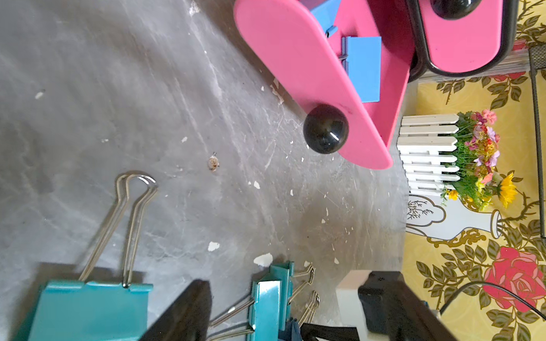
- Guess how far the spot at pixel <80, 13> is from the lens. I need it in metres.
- around 0.134 m
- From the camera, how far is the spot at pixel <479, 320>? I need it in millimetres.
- around 593 mm
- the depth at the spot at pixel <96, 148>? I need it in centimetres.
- around 14.5 cm
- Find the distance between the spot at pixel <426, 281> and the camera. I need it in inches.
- around 26.6 in
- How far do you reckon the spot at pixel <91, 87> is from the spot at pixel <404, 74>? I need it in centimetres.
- around 25.2 cm
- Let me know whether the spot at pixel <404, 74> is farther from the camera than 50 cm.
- nope
